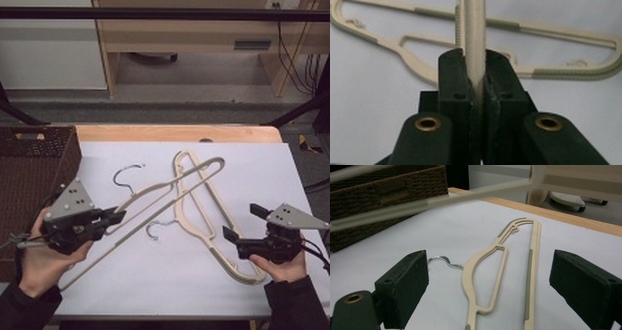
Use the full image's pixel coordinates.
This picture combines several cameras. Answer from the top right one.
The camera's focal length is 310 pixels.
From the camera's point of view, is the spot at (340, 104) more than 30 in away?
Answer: No
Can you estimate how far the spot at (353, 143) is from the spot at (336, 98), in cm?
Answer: 6.4 cm
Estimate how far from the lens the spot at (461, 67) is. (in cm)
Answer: 9.2 cm
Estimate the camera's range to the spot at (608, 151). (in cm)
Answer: 32.9 cm
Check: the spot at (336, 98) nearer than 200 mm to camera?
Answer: No
